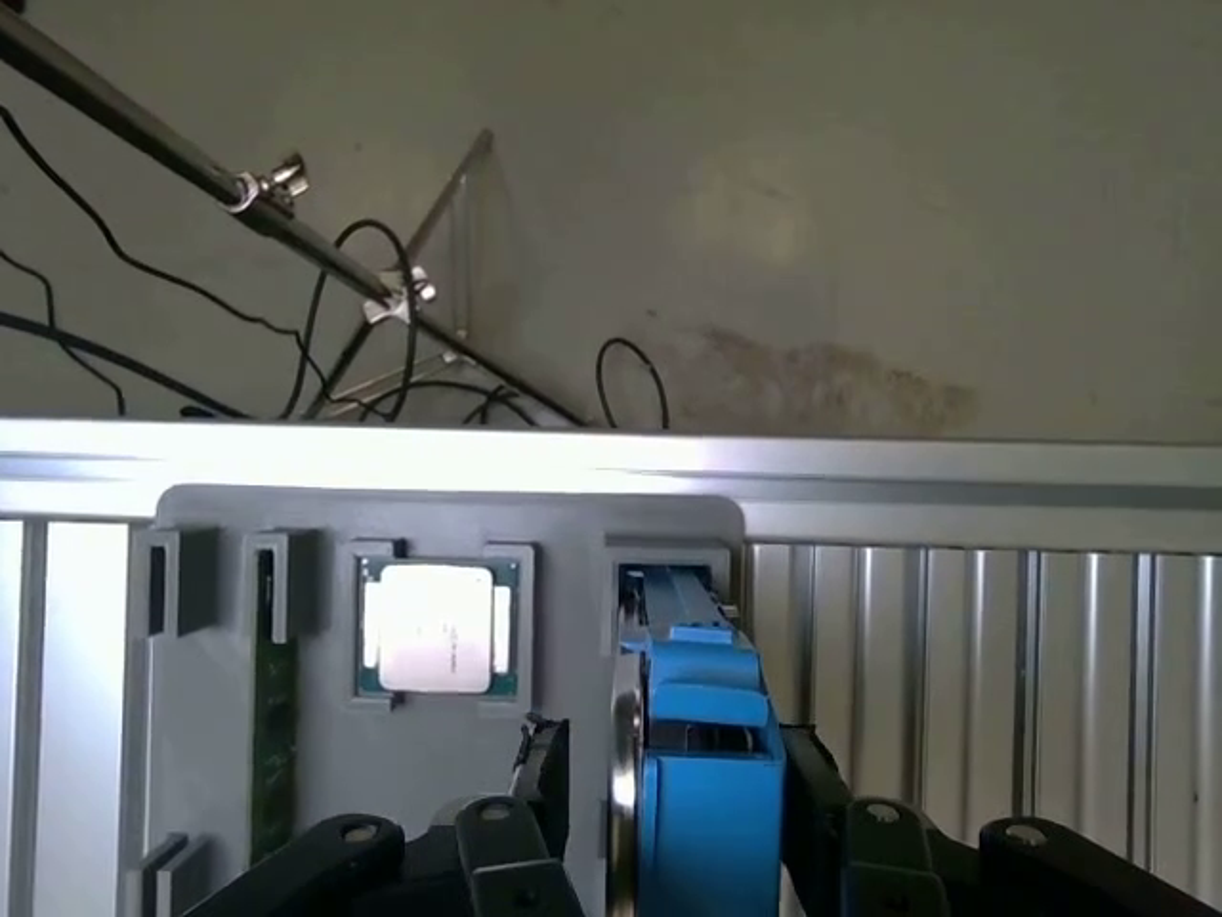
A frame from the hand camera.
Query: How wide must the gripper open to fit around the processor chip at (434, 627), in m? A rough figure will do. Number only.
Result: 0.05
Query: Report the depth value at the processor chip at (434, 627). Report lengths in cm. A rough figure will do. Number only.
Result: 25
